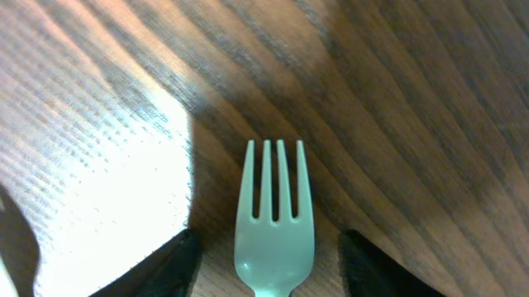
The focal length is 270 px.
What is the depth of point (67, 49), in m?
0.077
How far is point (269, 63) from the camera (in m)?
0.080
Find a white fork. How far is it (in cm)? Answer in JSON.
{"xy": [274, 243], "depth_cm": 8.4}
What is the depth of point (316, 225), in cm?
9.7
